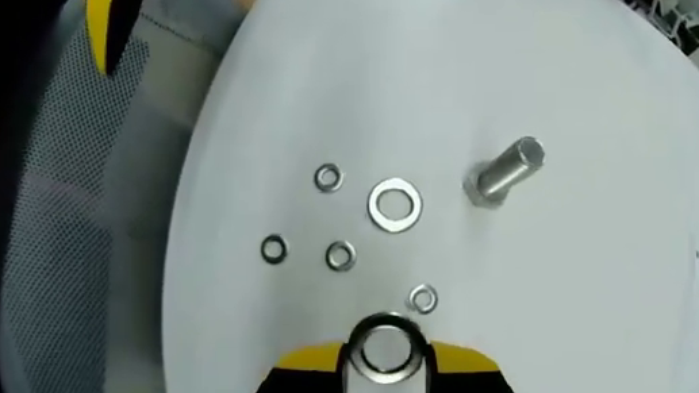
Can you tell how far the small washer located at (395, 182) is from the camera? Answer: Roughly 0.190 m
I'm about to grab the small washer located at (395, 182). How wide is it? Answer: Roughly 0.035 m
